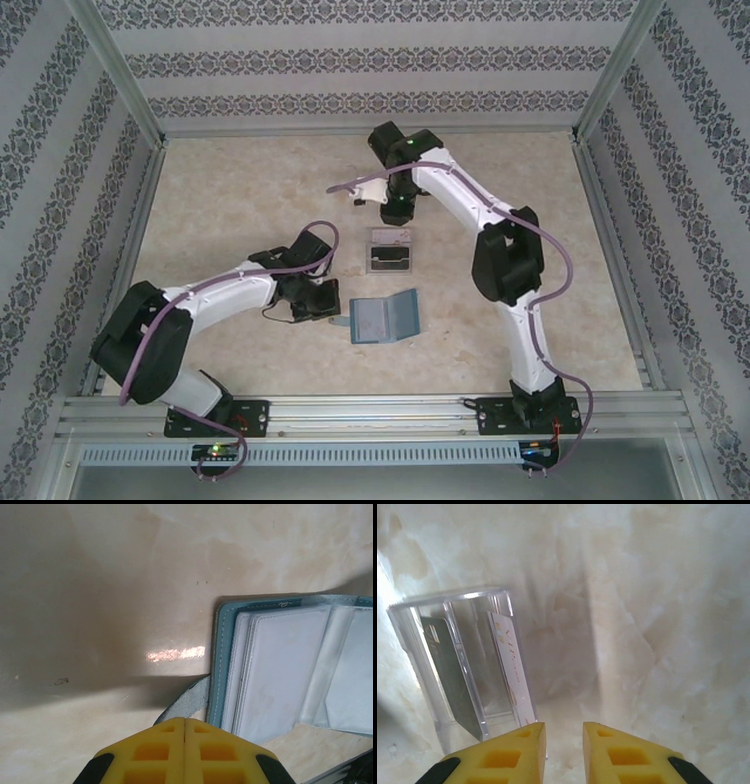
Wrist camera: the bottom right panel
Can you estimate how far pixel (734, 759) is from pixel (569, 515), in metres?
Close to 0.289m.

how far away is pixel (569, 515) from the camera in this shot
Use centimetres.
That's 15.4cm.

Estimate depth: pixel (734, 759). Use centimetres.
About 24.2cm from the camera.

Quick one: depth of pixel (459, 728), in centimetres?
The depth is 19.4cm.

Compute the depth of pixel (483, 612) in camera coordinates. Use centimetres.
Approximately 16.7cm.

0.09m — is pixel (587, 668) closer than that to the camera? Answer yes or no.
no

